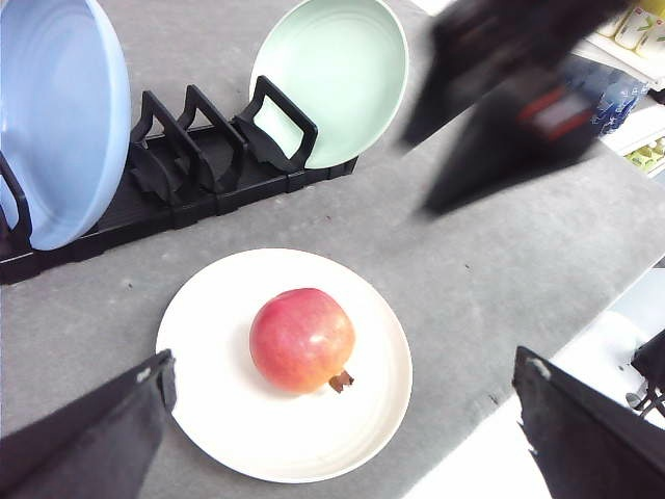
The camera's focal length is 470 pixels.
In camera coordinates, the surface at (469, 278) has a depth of 21 in.
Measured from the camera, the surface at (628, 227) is 28 in away.
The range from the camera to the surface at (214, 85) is 25 in.
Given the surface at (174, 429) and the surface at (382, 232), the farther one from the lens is the surface at (382, 232).
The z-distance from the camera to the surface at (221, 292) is 16 in.
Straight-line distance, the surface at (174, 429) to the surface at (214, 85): 18 in.
